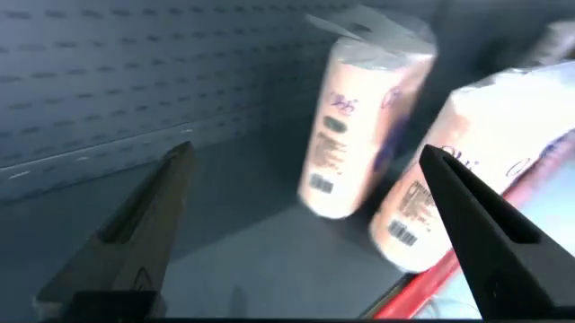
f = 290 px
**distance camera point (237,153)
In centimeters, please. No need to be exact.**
44 centimetres

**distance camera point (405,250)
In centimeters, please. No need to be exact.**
30 centimetres

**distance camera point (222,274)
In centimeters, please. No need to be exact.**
31 centimetres

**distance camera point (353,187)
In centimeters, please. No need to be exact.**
32 centimetres

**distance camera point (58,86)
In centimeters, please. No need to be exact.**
31 centimetres

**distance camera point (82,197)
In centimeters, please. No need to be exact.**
36 centimetres

